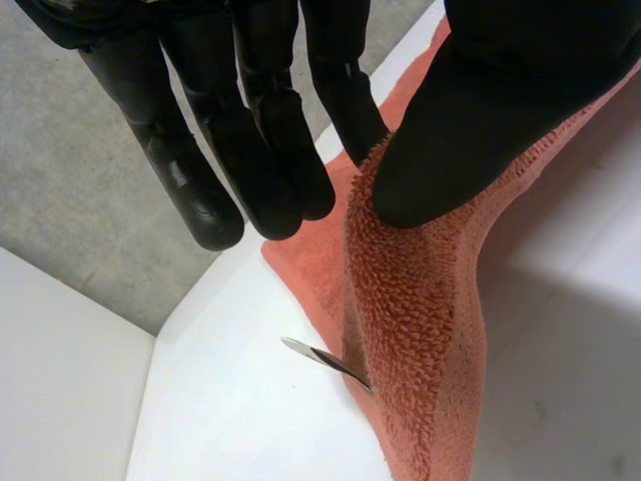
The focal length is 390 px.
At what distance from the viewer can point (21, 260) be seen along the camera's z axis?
0.574 metres

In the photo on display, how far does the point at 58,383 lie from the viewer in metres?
0.434

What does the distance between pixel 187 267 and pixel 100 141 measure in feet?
0.755

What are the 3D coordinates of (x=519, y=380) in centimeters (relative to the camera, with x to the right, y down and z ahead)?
(7.1, 4.9, 14.0)

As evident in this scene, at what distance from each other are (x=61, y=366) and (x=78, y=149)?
1.005ft

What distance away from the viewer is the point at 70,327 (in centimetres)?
52.7

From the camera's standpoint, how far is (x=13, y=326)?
18.07 inches

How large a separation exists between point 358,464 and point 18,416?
1.209 feet

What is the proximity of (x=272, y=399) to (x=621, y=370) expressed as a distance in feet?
0.657

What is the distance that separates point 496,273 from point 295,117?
112 mm

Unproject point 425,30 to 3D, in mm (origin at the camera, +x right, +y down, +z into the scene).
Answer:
(154, -316, 579)

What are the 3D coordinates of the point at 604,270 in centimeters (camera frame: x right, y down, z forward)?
(10.3, 1.0, 14.1)

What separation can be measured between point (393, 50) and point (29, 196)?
607mm

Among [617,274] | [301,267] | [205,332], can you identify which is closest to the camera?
[617,274]

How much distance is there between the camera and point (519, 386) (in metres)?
0.139

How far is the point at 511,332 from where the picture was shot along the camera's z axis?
6.07 inches

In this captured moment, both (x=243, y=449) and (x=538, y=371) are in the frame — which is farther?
(x=243, y=449)

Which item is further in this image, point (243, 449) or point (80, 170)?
point (80, 170)

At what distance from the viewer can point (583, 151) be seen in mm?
182

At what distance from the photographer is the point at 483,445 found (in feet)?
0.448

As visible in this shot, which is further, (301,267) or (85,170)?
(85,170)

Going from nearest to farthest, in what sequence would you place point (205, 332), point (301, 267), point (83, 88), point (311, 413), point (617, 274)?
point (617, 274), point (311, 413), point (301, 267), point (205, 332), point (83, 88)

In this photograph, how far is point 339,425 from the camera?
199 mm
